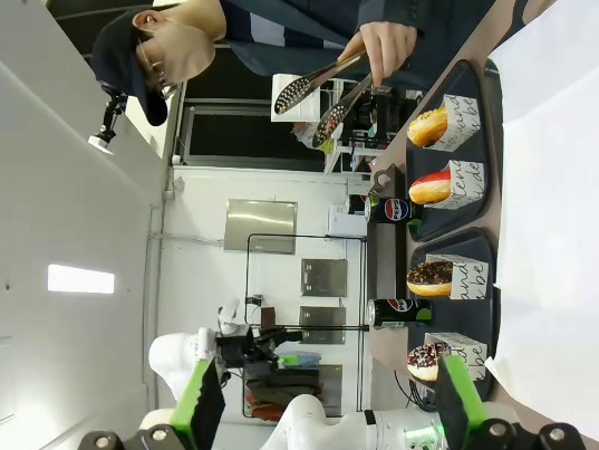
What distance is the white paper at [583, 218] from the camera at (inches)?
11.8
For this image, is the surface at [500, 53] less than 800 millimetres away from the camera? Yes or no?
Yes
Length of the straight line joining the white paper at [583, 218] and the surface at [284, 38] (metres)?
0.545
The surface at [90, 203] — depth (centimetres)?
274.5
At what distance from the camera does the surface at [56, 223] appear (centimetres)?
231.7
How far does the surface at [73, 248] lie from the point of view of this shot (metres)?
2.516
